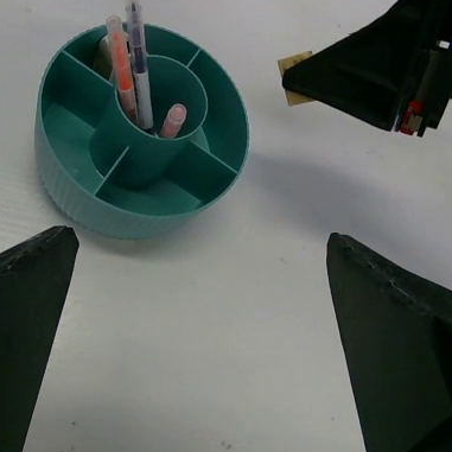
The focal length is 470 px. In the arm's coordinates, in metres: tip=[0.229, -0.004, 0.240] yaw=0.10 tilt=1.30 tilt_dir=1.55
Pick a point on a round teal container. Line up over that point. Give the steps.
Round teal container: pixel (126, 183)
Where the gripper would land: (85, 320)
Error right in the picture ~ 0.013 m
Error up in the picture ~ 0.097 m
Picture right, in the arm's axes = (cos(yaw), sin(yaw)) = (cos(0.10), sin(0.10)) = (0.995, 0.100)
Picture up, in the arm's axes = (-sin(yaw), cos(yaw)) = (-0.100, 0.995)
Move = error right * picture right + error up * picture up = 0.013 * (0.995, 0.100) + 0.097 * (-0.100, 0.995) = (0.003, 0.098) m
New position = tip + move = (0.229, -0.004) + (0.003, 0.098) = (0.232, 0.094) m
Distance to move = sqrt(0.003**2 + 0.098**2) = 0.098 m
Lined up already (within 0.02 m)? 0.098 >= 0.02, so no
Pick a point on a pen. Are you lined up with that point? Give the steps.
Pen: pixel (137, 32)
Where the gripper would land: (85, 320)
Error right in the picture ~ -0.010 m, after correcting for the viewing angle (in raw pixels, the point is right of the landing spot)
Error up in the picture ~ 0.149 m
Picture right, in the arm's axes = (cos(yaw), sin(yaw)) = (cos(0.10), sin(0.10)) = (0.995, 0.100)
Picture up, in the arm's axes = (-sin(yaw), cos(yaw)) = (-0.100, 0.995)
Move = error right * picture right + error up * picture up = -0.010 * (0.995, 0.100) + 0.149 * (-0.100, 0.995) = (-0.025, 0.147) m
New position = tip + move = (0.229, -0.004) + (-0.025, 0.147) = (0.204, 0.143) m
Distance to move = sqrt((-0.025)**2 + 0.147**2) = 0.149 m
Lined up (within 0.02 m)? 0.149 >= 0.02, so no
